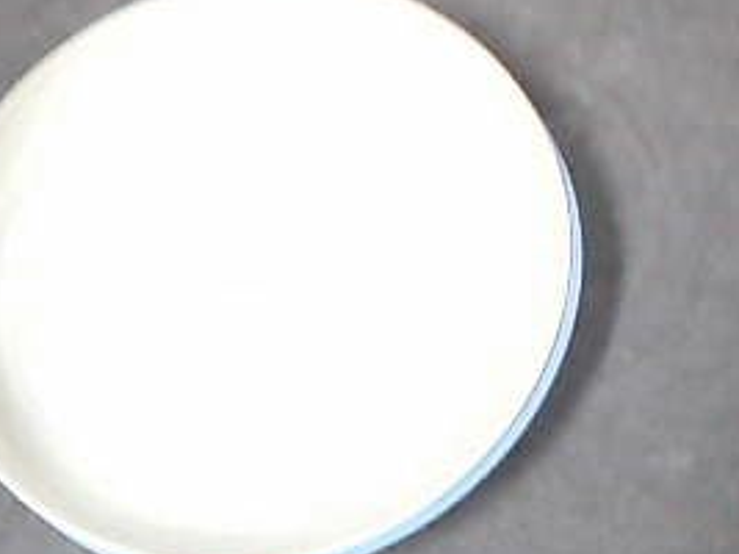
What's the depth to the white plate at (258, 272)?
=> approx. 41.6 cm
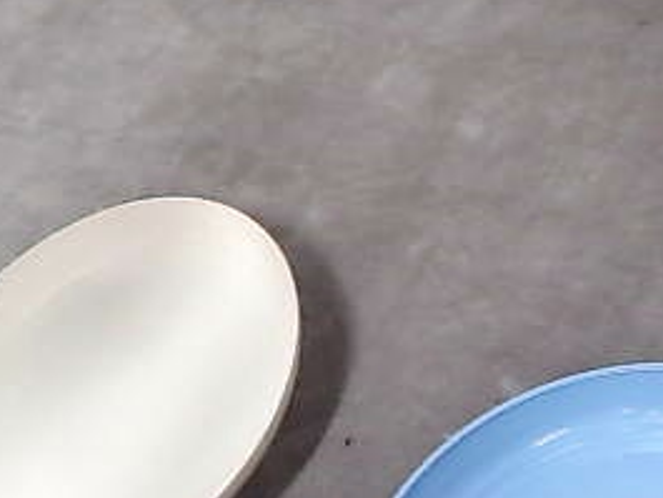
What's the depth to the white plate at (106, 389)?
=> approx. 50.9 cm
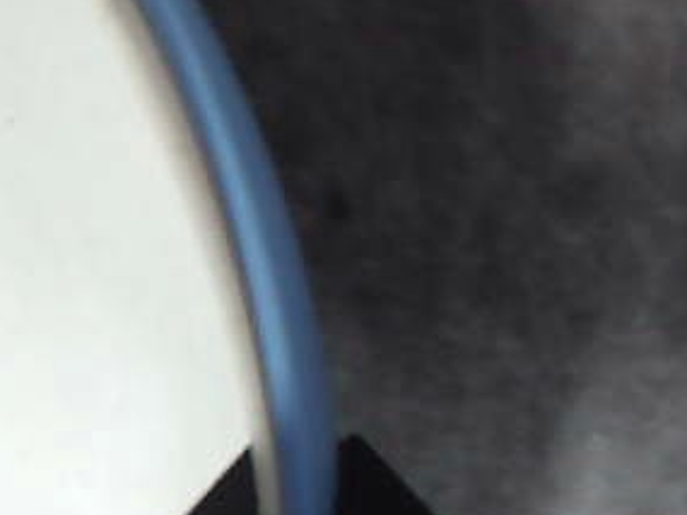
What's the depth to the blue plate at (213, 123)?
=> approx. 11.7 cm
